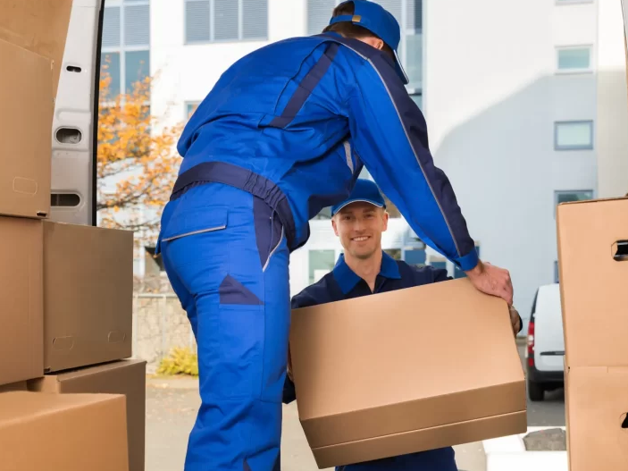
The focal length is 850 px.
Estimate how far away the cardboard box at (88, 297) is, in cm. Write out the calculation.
Opposite edges: (87, 226), (87, 366)
Physical span ≈ 32.5 cm
Span in pixels = 366 - 226 = 140 px
Distance from the camera = focal length * physical span / span in pixels = 850 * 32.5 / 140 = 197.3 cm
